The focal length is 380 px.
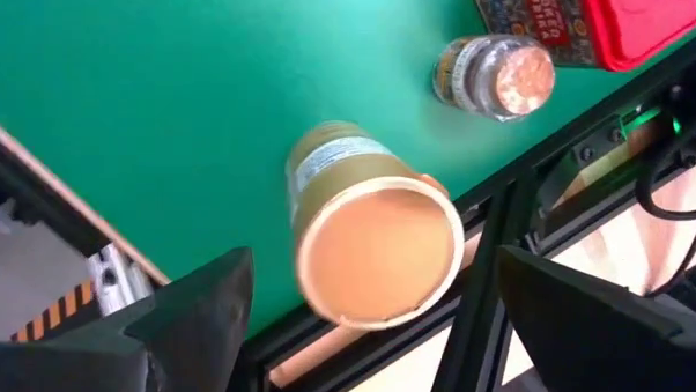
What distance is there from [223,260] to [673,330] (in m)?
0.091

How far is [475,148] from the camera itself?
0.247 meters

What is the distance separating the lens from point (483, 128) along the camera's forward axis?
243 millimetres

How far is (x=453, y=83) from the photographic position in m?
0.199

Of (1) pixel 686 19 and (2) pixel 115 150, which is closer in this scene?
(1) pixel 686 19

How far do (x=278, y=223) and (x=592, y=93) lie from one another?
0.221 meters

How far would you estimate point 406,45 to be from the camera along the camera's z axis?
0.709 feet

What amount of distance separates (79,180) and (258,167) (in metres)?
0.101

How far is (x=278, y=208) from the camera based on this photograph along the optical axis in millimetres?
240

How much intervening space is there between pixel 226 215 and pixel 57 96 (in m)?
0.107

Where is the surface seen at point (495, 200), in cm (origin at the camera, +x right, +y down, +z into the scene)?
(9.4, 0.3, 24.0)

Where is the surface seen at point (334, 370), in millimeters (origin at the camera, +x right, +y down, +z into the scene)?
(-10, 127, 274)

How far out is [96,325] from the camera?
2.48 inches

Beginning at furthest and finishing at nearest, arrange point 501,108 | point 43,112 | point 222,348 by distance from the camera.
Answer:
point 43,112 > point 501,108 > point 222,348

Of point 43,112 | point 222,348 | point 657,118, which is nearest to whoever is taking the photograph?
point 222,348

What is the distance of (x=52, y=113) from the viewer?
19.7 centimetres

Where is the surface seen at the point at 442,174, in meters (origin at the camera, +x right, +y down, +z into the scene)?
(0.062, -0.014, 0.250)

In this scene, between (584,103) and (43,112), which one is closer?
(43,112)

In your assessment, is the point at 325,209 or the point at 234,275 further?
the point at 325,209

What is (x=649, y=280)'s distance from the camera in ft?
1.035

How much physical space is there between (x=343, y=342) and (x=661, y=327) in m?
0.240

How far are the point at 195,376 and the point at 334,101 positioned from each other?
6.85 inches

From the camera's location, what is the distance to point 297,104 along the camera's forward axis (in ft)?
0.715
